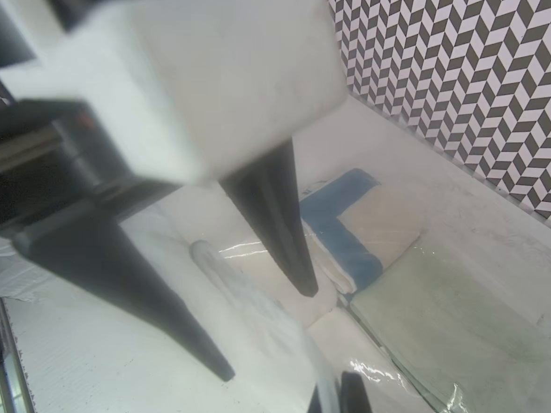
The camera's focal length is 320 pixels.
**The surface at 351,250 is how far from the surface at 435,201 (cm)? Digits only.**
19.6

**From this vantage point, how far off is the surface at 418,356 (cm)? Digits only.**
37.5

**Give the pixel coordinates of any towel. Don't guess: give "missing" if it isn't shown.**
351,247

